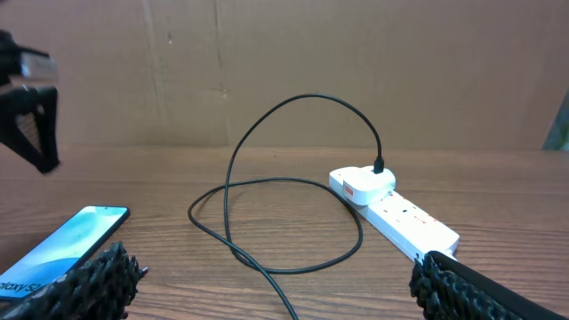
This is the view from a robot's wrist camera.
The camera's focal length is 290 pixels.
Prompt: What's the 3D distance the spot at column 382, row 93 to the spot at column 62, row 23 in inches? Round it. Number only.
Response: 26

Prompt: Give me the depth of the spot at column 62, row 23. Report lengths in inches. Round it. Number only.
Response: 22

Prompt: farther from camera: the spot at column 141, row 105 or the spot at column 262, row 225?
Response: spot at column 141, row 105

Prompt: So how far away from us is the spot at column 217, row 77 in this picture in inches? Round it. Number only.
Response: 23

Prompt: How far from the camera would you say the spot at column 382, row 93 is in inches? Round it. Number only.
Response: 23

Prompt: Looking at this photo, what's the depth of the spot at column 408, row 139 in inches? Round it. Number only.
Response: 24

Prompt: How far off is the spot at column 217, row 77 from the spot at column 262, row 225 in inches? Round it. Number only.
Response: 13

